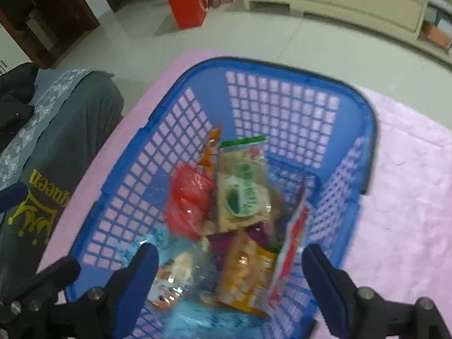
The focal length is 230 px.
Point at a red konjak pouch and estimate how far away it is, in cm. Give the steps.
Location: (191, 188)
Endpoints: (168, 197), (210, 205)
Size in the image = sqrt((210 - 168)**2 + (205 - 197)**2) = 43 px
Actual size ~ 4.3 cm
Depth = focal length * actual size / size in the image = 230 * 4.3 / 43 = 23.0 cm
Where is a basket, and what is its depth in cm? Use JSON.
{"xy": [317, 125], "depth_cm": 20.3}
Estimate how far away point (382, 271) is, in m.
0.199
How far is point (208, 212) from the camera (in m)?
0.233
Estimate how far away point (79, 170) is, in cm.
53.8
